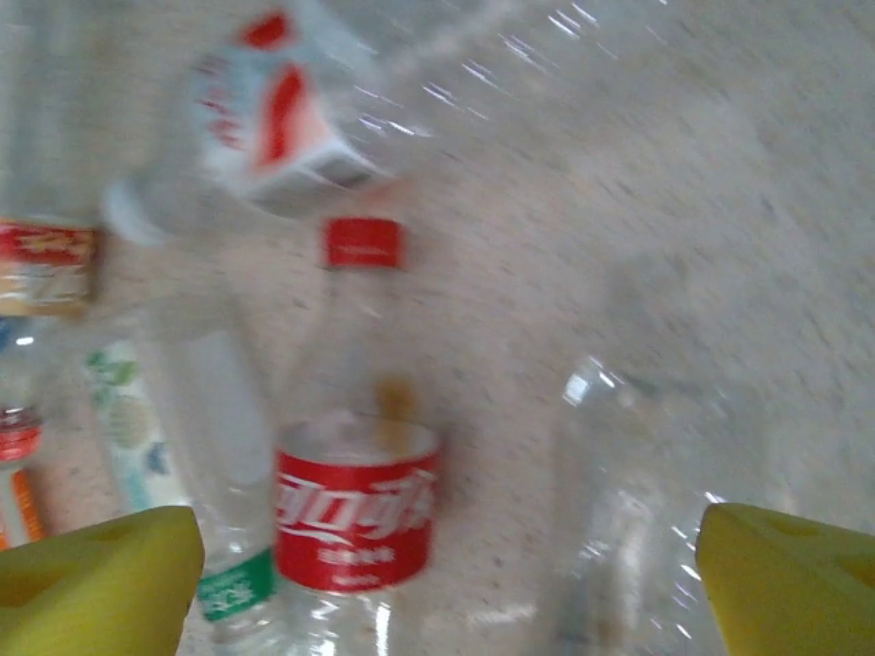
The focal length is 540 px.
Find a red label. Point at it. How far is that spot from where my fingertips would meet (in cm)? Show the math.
Where the fingertips would meet: at (447, 532), depth ≈ 9.3 cm
Red label: at (353, 525), depth ≈ 17.8 cm
Ahead = object depth - fingertip depth = 17.8 - 9.3 = 8.5 cm
Right of the fingertips ≈ -3.0 cm
Down from the fingertips ≈ 3.0 cm
Distance = sqrt(ahead^2 + right^2 + down^2) = sqrt(8.5^2 + (-3.0)^2 + 3.0^2) = 9.5 cm
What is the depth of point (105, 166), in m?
0.284
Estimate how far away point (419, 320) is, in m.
0.227
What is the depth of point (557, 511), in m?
0.213
